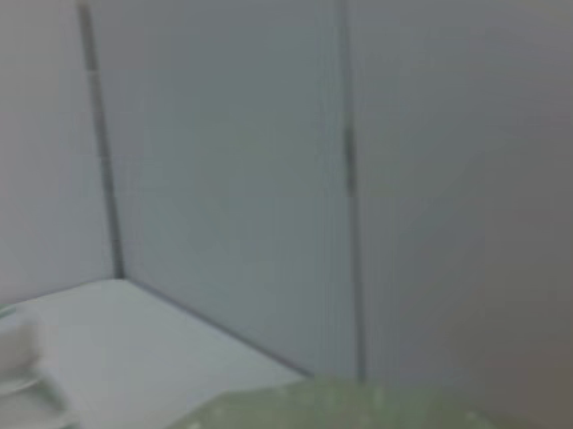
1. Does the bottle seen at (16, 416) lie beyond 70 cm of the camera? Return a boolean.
false
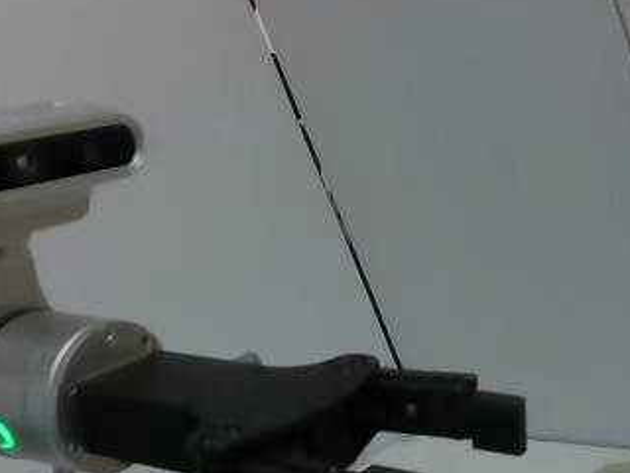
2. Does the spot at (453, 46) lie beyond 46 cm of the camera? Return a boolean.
true
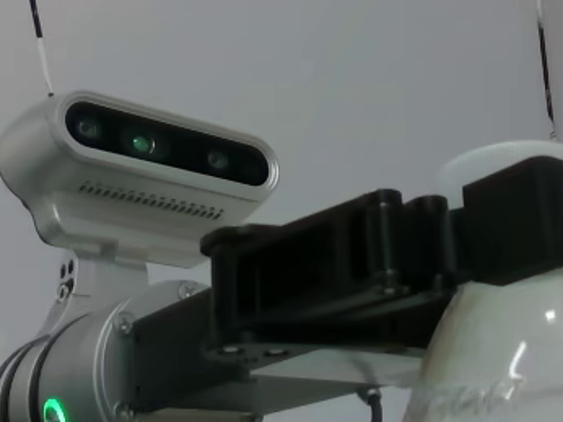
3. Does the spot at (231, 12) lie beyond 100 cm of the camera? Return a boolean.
false
